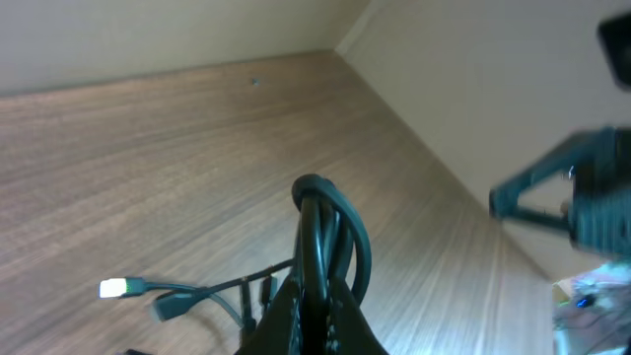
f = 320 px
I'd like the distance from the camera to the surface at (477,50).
The surface at (477,50) sits 0.679 m from the camera.
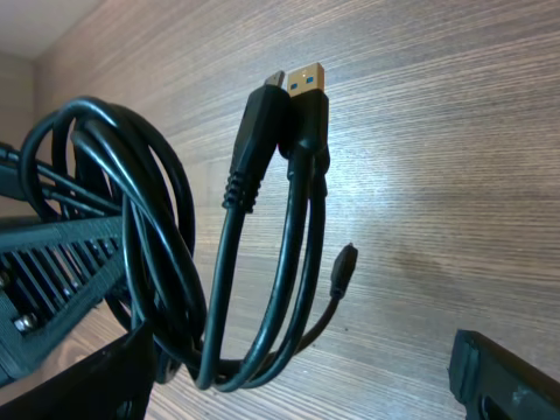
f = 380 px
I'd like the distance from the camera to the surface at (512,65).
The surface at (512,65) sits 0.226 m from the camera.
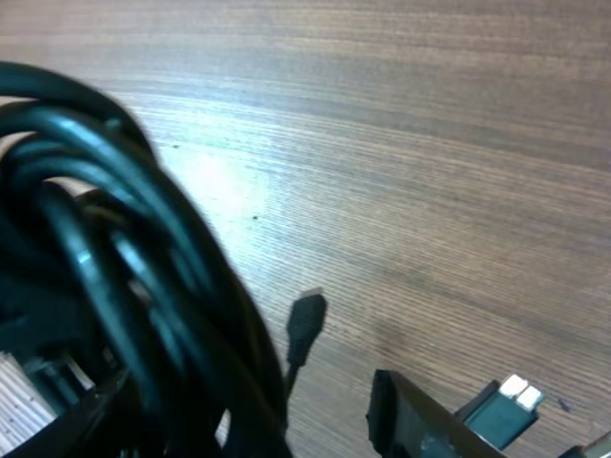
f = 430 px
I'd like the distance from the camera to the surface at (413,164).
The surface at (413,164) sits 0.305 m from the camera.
